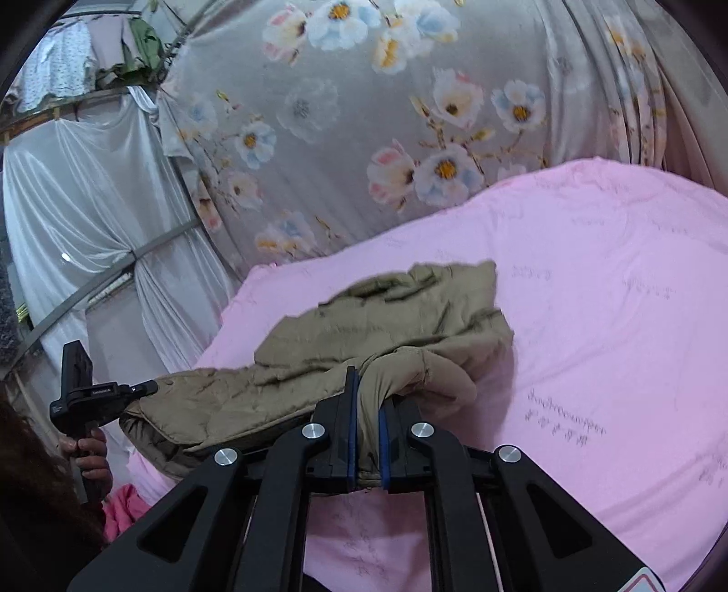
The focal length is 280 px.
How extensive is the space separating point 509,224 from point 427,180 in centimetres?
31.2

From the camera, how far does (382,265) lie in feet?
2.543

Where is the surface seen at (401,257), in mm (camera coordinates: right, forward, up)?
(97, 752, 129)

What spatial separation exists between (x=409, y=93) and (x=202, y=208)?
2.797ft

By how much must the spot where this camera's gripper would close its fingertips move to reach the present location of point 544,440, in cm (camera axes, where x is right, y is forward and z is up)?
(17.9, 8.9, -9.8)

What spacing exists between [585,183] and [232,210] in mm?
1243

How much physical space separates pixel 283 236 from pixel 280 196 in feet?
0.572

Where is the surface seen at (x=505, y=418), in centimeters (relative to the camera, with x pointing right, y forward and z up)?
(15.4, 26.4, -12.3)

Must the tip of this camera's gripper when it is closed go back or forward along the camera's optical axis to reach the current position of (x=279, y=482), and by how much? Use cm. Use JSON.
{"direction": "back", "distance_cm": 7.6}

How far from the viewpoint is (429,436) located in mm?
72

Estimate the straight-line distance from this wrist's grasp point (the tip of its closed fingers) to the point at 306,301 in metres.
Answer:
0.739

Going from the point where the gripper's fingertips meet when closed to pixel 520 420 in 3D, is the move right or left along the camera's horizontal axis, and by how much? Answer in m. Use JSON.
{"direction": "right", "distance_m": 0.166}

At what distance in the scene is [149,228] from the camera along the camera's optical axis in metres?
0.762

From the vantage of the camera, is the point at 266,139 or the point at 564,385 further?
the point at 266,139

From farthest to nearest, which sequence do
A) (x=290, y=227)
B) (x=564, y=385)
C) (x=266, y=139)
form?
(x=290, y=227), (x=266, y=139), (x=564, y=385)

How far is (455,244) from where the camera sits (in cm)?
66.4

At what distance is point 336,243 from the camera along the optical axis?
3.396ft

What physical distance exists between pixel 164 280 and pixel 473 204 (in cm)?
106.1

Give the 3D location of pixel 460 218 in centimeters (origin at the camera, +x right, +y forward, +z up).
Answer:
(27.8, 76.6, 25.4)

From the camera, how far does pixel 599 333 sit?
0.266 meters

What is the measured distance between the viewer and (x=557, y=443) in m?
0.207

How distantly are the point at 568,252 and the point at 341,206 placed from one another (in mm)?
723

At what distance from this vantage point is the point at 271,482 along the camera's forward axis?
52 millimetres

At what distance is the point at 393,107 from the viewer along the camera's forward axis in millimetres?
656

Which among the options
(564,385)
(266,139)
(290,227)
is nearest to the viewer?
(564,385)

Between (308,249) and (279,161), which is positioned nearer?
(279,161)

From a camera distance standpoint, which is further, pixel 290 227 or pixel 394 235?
pixel 290 227
